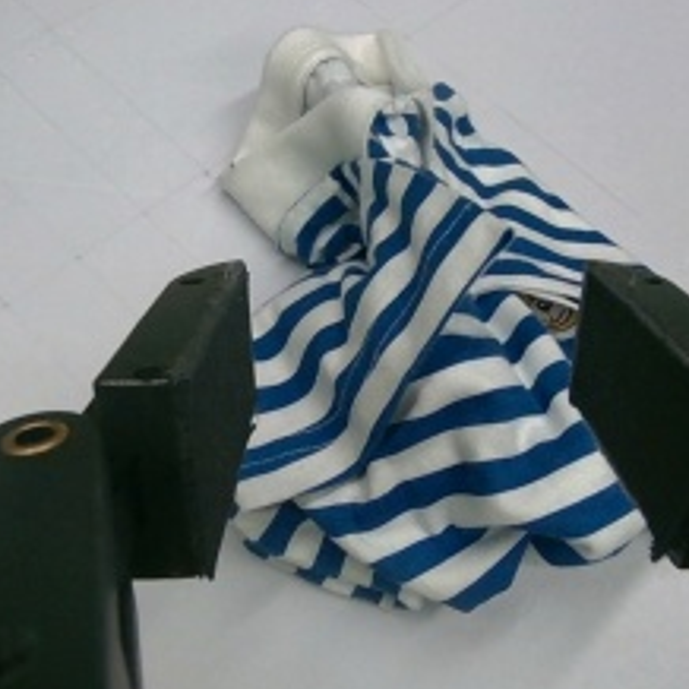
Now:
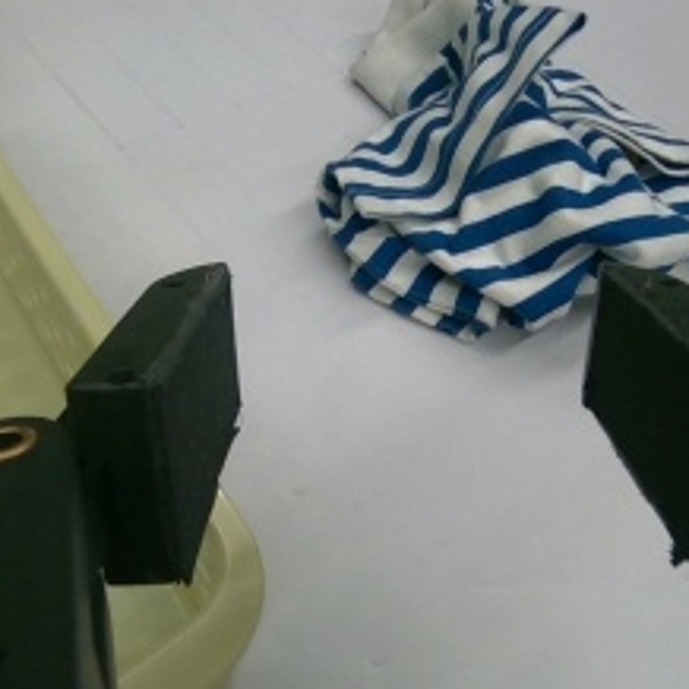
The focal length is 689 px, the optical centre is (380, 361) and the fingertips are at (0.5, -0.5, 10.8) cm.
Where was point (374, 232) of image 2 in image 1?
[261, 510]
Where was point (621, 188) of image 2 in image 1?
[569, 451]
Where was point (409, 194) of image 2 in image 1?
[302, 444]
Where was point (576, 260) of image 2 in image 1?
[512, 539]
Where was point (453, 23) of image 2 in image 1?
[343, 143]
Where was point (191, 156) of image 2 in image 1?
[24, 356]
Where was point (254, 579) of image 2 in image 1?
out of view
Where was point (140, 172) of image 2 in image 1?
out of view
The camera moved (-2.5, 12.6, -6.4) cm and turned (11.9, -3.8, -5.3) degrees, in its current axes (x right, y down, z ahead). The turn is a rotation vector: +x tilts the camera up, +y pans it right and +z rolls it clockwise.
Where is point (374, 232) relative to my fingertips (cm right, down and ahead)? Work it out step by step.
Match in image 1: (261, 510)
Lens distortion: small
With the camera's turn undone = (261, 510) rotated by (-11.9, 3.8, 5.3) degrees = (280, 656)
Parallax in y = 656 - 232 = 424 px
Pixels from centre = 656 - 361 = 295 px
Depth = (focal length * move down - pixels from centre * move ahead) / parallax = (689 * 12.6 - 295 * (-6.4)) / 424 = (8681.4 - (-1888)) / 424 = 10569.4 / 424 = 24.9 cm
Right of the camera = (x - centre x) * depth / focal length = (374 - 380) * 24.9 / 689 = -0.2 cm
Down from the camera = (y - centre y) * depth / focal length = (232 - 361) * 24.9 / 689 = -4.7 cm
From the fingertips = (right, down, depth) - fingertips = (-0.2, -4.7, 24.9) - (0.5, -0.5, 10.8) = (-0.7, -4.2, 14.1) cm
Would closing now pinch that exact spot? no
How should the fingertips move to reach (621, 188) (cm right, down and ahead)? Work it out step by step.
Match in image 1: (569, 451)
Lens distortion: small
With the camera's turn undone = (569, 451) rotated by (-11.9, 3.8, 5.3) degrees = (614, 627)
Parallax in y = 627 - 188 = 439 px
Pixels from centre = 627 - 361 = 266 px
Depth = (focal length * move down - pixels from centre * move ahead) / parallax = (689 * 12.6 - 266 * (-6.4)) / 439 = (8681.4 - (-1702.4)) / 439 = 10383.8 / 439 = 23.7 cm
Right of the camera = (x - centre x) * depth / focal length = (621 - 380) * 23.7 / 689 = 8.3 cm
Down from the camera = (y - centre y) * depth / focal length = (188 - 361) * 23.7 / 689 = -6.0 cm
From the fingertips = (right, down, depth) - fingertips = (8.3, -6.0, 23.7) - (0.5, -0.5, 10.8) = (7.8, -5.5, 12.9) cm
Would closing now pinch that exact spot? no
